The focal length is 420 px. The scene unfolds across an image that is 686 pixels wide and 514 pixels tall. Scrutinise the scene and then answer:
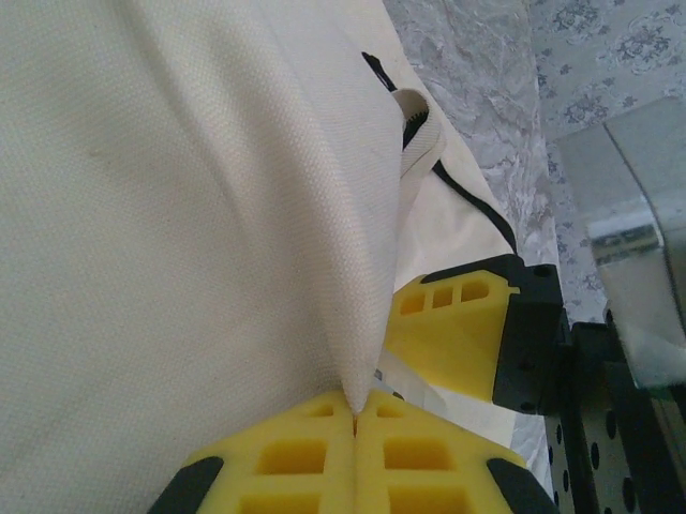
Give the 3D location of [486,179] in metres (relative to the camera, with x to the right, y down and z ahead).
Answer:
(0.122, -0.069, 0.372)

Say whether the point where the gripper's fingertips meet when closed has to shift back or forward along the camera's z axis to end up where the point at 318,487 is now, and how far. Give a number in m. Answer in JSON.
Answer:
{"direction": "back", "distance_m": 0.036}

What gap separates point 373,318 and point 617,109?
564 millimetres

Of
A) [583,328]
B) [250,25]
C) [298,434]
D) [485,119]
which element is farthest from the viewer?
[485,119]

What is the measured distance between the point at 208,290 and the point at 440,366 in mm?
95

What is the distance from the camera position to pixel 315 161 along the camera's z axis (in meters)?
0.09

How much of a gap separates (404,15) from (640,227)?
0.908 feet

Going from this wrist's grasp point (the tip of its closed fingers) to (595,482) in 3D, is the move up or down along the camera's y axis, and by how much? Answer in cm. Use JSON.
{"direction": "down", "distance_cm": 2.2}

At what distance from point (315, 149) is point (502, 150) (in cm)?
35.7

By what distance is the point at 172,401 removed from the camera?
4.24 inches

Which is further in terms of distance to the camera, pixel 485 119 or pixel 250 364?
pixel 485 119

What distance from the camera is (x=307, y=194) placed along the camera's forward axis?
0.09m

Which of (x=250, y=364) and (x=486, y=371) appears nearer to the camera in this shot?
(x=250, y=364)

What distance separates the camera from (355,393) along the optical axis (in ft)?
0.27

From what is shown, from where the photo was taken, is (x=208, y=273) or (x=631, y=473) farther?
(x=208, y=273)

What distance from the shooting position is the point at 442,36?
322mm

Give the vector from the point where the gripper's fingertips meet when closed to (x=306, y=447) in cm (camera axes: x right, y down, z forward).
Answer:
(-0.8, -0.3, -2.2)

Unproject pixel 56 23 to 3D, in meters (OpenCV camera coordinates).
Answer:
(-0.071, -0.057, 0.102)

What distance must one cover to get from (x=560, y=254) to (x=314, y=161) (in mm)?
598

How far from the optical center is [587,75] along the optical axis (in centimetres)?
51.9

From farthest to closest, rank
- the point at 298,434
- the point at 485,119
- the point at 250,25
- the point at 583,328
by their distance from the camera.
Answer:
the point at 485,119 → the point at 583,328 → the point at 250,25 → the point at 298,434

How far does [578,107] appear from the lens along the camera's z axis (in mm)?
534

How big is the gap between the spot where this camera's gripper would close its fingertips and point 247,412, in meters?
0.03

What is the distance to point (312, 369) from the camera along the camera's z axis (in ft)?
0.32

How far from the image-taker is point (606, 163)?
72mm

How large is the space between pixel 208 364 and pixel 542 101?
588 mm

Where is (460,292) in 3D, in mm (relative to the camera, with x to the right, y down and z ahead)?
(40, 13, 150)
